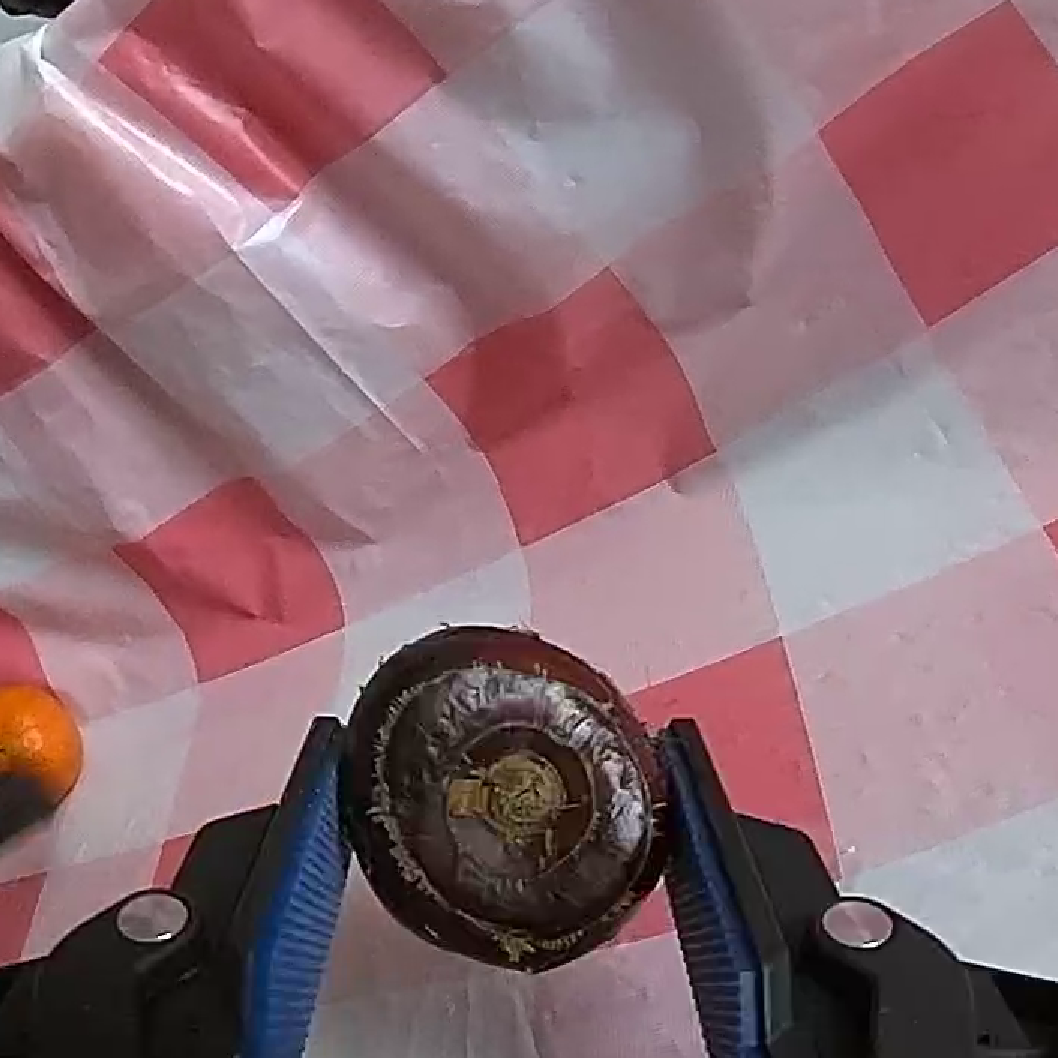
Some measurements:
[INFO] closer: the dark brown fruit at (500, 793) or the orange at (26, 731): dark brown fruit
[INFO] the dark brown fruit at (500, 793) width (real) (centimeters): 3.9
